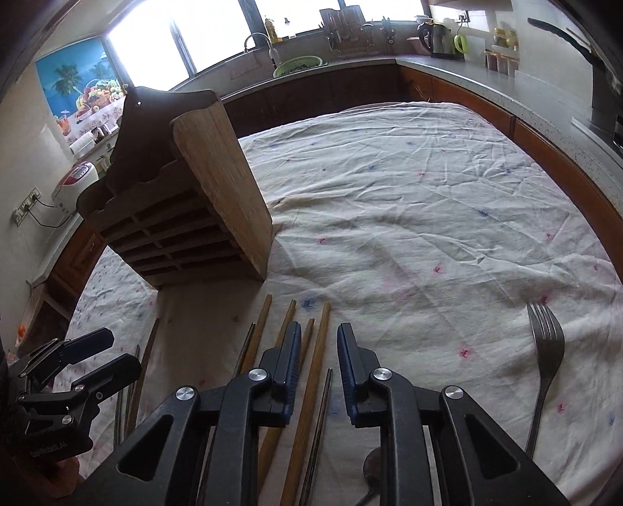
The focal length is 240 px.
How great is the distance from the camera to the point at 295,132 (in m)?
0.374

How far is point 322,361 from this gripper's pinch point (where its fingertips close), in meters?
0.023

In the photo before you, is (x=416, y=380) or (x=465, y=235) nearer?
(x=416, y=380)

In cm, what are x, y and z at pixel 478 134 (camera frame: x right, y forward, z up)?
(24.3, 25.8, 19.9)

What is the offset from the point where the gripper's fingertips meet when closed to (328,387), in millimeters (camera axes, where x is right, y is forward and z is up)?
(6, -2, -34)

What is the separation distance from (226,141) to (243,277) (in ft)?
0.356

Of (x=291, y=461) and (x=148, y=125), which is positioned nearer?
(x=291, y=461)

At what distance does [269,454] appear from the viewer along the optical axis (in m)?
0.107

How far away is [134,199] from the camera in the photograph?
12.4 cm

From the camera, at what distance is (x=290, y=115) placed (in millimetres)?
1095

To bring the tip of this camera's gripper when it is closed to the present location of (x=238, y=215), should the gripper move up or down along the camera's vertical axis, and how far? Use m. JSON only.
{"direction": "up", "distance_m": 0.073}

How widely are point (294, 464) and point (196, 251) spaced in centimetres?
16.1

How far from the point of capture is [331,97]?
1003mm

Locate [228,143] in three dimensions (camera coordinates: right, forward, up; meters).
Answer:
(-0.063, 0.146, 0.088)

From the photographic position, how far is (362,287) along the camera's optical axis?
16.3cm

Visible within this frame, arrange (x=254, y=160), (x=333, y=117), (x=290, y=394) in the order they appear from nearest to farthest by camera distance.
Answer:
(x=290, y=394), (x=254, y=160), (x=333, y=117)

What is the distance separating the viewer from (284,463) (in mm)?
103

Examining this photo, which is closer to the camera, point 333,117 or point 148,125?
point 148,125

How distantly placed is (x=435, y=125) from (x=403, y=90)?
2.964 feet

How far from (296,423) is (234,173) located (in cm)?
16.9

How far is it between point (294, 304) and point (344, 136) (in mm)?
278

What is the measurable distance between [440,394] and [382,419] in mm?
23

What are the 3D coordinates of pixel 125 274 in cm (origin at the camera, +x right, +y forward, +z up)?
(-27.6, 26.6, -1.0)

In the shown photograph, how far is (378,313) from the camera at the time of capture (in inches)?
5.86

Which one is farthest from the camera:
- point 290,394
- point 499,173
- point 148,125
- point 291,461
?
point 499,173

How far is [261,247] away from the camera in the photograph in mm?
194

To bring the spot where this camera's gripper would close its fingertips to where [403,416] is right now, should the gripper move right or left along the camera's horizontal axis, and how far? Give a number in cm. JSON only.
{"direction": "right", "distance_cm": 2.5}
